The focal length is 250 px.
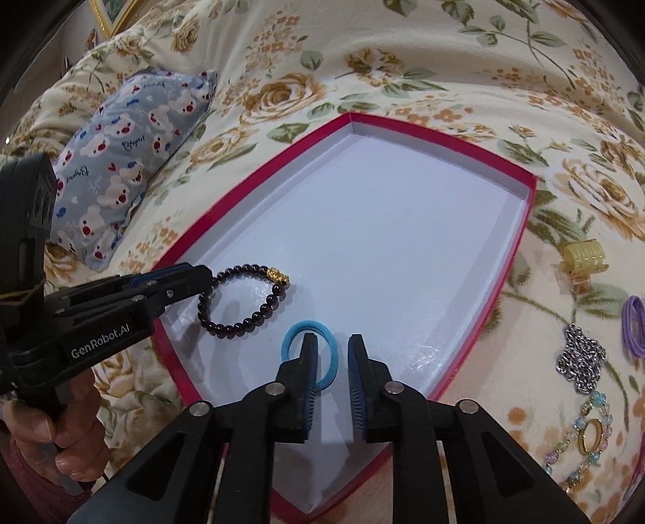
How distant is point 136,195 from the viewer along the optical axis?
406 millimetres

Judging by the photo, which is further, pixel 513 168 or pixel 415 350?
pixel 513 168

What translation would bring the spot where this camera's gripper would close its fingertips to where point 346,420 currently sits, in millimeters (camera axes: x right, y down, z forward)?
(9, 41, -10)

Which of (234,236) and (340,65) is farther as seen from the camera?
(340,65)

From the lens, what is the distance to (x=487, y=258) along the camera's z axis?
0.480 ft

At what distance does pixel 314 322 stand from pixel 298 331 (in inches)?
0.45

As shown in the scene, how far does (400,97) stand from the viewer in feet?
1.01

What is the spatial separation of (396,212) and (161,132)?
0.56 metres

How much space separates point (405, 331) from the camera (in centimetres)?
13.8

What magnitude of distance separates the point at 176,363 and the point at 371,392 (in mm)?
133

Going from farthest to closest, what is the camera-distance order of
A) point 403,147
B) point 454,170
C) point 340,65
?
point 340,65, point 403,147, point 454,170

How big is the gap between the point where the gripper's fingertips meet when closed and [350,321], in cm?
2.6

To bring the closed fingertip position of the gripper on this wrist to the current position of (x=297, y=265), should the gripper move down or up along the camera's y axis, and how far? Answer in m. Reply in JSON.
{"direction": "up", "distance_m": 0.044}

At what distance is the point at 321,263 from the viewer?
0.18 metres

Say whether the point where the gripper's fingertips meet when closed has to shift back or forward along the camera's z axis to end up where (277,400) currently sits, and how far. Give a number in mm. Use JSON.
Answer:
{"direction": "back", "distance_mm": 57}

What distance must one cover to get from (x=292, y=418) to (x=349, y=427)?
2.52 inches

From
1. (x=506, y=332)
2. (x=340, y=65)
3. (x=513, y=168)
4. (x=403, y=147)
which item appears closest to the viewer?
(x=506, y=332)

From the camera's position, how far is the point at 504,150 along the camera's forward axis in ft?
0.64

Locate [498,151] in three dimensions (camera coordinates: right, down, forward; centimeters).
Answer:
(18.5, -13.5, 19.6)

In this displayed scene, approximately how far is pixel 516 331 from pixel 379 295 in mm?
93

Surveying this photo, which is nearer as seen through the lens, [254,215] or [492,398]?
[492,398]

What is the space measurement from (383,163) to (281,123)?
0.25 metres

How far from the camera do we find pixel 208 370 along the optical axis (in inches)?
6.00

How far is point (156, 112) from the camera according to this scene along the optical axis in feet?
1.22

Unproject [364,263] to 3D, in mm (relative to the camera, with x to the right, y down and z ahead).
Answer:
(25, -9, 169)

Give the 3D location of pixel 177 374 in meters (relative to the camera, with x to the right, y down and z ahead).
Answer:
(-0.096, 0.063, 0.130)

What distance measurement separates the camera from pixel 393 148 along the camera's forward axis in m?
0.23
